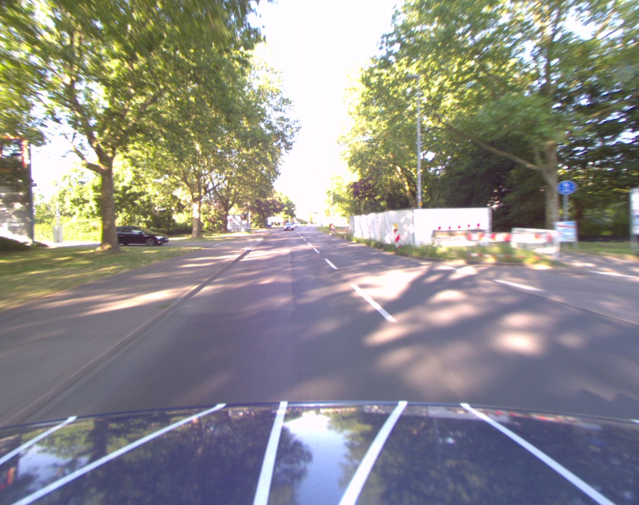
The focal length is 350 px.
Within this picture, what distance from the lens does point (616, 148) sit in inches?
726

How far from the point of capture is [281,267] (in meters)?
13.0

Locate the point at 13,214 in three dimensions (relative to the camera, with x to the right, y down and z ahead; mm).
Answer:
(-20012, -2404, 20935)

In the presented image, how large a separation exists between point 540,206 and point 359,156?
52.6 ft

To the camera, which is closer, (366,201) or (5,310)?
(5,310)

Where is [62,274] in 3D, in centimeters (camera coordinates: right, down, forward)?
(-867, 76, 1111)

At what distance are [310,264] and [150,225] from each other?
4318 cm

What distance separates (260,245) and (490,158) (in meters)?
19.5

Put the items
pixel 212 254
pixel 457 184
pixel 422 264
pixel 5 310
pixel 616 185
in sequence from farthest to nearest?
pixel 457 184 > pixel 616 185 > pixel 212 254 > pixel 422 264 > pixel 5 310

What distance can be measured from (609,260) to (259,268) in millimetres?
12171

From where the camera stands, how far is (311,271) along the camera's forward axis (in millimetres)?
11516

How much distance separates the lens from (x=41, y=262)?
14.9 m

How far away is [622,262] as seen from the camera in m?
12.8

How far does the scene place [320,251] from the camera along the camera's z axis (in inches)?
727

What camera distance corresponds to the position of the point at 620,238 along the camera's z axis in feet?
70.0

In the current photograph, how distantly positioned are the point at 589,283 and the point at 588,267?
3.29 metres

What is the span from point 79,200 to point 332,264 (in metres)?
29.1

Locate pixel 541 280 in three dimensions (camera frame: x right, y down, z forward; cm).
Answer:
(563, 67, 977)

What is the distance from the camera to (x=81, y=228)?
30.7 meters

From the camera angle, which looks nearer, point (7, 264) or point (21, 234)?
point (7, 264)

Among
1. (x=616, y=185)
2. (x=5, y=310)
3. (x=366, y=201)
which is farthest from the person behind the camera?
(x=366, y=201)

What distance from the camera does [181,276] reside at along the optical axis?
10882 millimetres

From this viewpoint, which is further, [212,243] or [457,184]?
[457,184]
